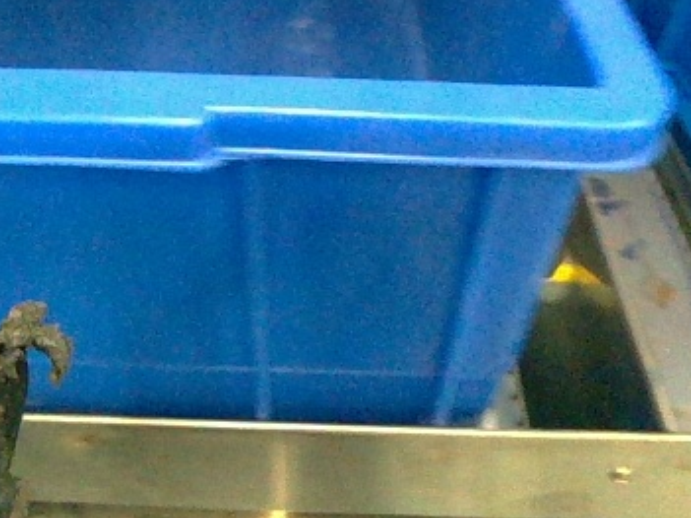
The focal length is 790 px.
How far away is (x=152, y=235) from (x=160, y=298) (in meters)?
0.032

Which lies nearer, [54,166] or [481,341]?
[54,166]

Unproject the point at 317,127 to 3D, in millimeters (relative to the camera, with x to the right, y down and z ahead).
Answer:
(-7, -32, 188)

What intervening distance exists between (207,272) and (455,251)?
75 millimetres

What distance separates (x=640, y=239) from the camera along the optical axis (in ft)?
1.213

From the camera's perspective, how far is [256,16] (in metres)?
0.552

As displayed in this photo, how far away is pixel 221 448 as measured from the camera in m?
0.286

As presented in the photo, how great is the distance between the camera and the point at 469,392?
29.3 centimetres

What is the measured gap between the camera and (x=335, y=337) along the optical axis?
0.269m

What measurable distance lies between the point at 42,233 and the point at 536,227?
0.466 feet

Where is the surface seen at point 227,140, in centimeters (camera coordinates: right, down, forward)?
(-2.9, -2.9, 18.8)

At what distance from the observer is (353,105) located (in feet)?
0.618

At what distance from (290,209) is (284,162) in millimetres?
19

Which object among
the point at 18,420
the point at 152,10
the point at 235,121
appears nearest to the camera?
the point at 18,420

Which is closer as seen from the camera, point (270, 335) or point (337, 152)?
point (337, 152)

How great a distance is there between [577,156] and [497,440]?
0.416ft

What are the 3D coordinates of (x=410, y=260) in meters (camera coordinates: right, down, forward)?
(0.019, 0.000, 0.239)

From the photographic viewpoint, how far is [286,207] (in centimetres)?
21.7

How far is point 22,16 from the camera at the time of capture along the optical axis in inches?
21.33

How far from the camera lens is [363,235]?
228 millimetres

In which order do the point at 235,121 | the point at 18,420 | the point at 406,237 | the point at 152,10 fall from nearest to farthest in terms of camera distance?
the point at 18,420 < the point at 235,121 < the point at 406,237 < the point at 152,10

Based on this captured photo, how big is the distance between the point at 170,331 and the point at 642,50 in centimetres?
17.0

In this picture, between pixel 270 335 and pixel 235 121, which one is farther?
pixel 270 335
